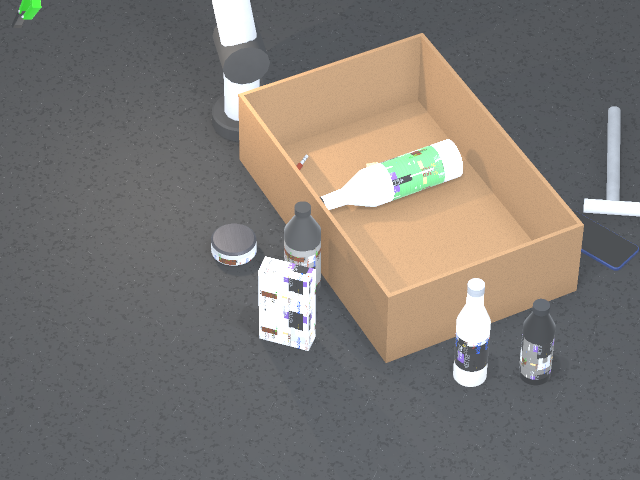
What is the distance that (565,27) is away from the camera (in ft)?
16.681

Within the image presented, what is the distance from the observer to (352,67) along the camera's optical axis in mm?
4764

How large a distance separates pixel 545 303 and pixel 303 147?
743 millimetres

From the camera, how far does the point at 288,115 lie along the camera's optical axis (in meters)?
4.767

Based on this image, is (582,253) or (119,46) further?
(119,46)

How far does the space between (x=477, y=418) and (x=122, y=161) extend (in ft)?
3.057

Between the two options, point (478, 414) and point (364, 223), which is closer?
point (478, 414)

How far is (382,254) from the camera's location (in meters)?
4.609

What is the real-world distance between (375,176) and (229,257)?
32.3 cm

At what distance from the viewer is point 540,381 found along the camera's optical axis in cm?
437.7

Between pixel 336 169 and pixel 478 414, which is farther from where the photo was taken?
pixel 336 169

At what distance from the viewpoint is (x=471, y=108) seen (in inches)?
184.74

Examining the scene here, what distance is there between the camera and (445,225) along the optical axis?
4.665 metres

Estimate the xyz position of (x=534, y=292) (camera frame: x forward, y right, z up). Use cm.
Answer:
(449.2, 39.1, -9.6)

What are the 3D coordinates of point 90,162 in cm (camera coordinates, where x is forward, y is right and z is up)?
(478.7, -44.6, 15.1)

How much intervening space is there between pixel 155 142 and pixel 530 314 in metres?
0.926

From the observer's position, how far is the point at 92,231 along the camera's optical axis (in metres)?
4.652
